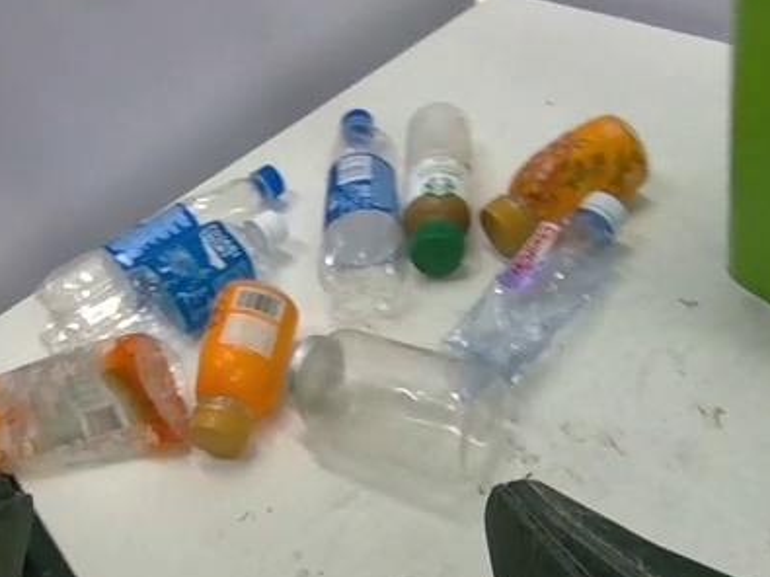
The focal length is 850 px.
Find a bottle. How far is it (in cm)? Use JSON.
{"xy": [238, 363], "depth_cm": 55.8}
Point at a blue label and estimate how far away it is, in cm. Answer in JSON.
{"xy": [182, 256], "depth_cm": 65.6}
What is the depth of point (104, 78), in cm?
77.0
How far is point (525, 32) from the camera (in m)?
0.843
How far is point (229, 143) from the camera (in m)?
0.879
